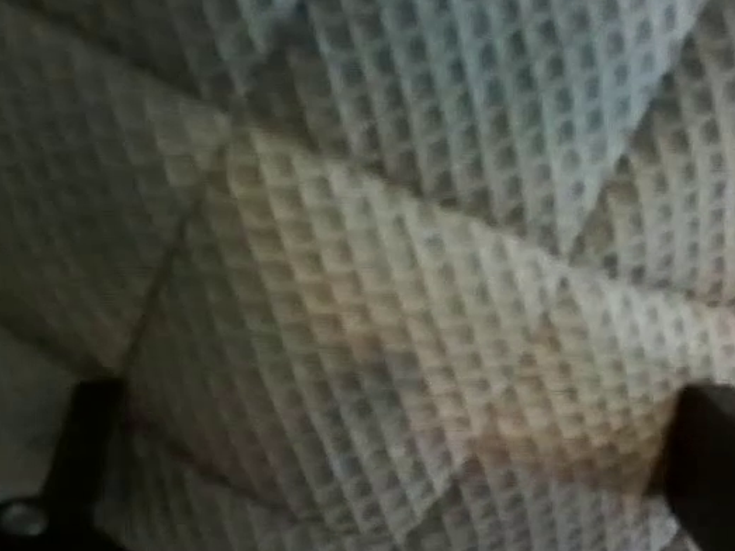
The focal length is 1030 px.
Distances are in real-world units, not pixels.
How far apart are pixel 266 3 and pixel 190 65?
1.2cm

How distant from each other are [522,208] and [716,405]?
43mm

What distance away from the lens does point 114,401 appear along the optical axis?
0.142 meters

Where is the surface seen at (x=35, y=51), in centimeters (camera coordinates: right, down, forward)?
(-4.2, -2.9, 12.8)

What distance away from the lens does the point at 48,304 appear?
143 millimetres

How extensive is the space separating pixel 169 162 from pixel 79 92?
1.5 centimetres

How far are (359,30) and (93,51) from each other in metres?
0.033

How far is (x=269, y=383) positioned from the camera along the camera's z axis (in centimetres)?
14.1

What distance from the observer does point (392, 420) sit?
14.6 cm

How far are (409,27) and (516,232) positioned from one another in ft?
0.103

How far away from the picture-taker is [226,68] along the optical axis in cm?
12.9

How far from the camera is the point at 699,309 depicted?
0.513 feet

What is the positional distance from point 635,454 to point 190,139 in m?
0.082

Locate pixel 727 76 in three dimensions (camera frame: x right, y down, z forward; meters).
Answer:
(0.045, -0.025, 0.144)

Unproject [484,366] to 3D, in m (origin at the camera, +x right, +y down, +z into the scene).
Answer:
(0.016, 0.013, 0.147)

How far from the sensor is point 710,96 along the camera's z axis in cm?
14.4

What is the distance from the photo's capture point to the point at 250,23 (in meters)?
0.127

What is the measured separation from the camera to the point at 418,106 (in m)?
0.134
